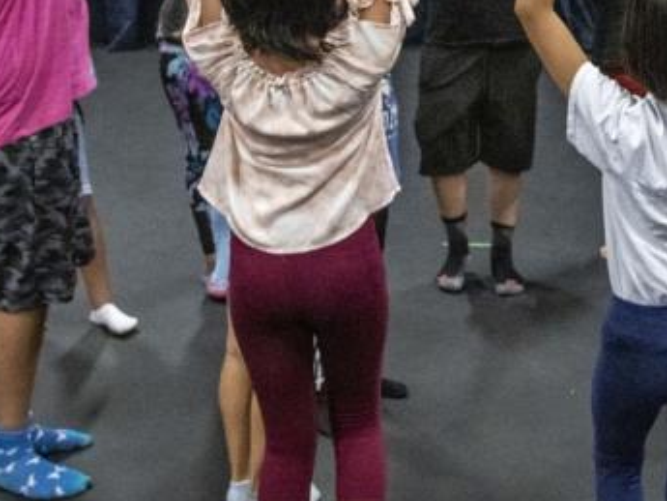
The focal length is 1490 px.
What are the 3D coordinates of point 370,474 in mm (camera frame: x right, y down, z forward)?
(61, 361, 2434)

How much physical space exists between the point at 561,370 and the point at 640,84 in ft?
4.76

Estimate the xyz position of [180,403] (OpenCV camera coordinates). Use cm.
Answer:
(-35, 35, 346)

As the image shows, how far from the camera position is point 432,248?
4.41m

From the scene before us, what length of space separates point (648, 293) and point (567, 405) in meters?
1.26

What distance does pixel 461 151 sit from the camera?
3.94 metres

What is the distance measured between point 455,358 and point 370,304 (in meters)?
1.38

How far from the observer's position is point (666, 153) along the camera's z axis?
2090 millimetres

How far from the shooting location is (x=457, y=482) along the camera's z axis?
3.07m

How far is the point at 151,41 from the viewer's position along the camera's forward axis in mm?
7426

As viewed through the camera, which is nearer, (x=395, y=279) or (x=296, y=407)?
(x=296, y=407)

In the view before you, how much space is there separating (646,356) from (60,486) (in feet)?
4.50

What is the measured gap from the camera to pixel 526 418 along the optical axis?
3327 mm

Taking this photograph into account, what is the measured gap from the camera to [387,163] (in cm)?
236

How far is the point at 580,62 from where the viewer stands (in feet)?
7.12

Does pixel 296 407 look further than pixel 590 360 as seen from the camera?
No

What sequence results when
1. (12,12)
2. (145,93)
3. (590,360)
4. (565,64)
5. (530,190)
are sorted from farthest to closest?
(145,93) → (530,190) → (590,360) → (12,12) → (565,64)

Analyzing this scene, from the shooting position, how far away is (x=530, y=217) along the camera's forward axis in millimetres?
4674

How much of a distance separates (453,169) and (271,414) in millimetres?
1710

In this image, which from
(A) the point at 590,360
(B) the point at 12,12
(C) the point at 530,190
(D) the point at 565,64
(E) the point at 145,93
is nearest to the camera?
(D) the point at 565,64

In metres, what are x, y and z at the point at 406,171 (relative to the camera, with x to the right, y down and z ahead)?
(0.27, -0.29, 5.34)

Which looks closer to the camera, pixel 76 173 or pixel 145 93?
pixel 76 173

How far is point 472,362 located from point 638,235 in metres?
1.51
